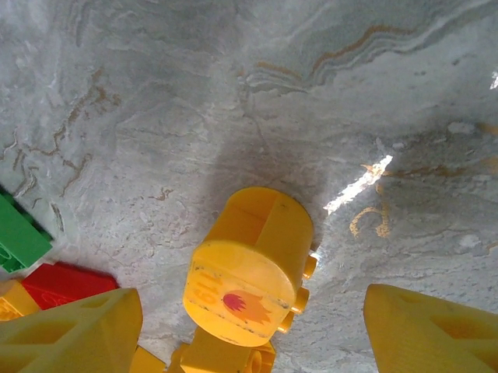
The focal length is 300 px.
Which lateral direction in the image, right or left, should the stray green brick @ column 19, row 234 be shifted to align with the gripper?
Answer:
Right.
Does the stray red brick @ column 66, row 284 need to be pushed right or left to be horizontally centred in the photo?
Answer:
Right.
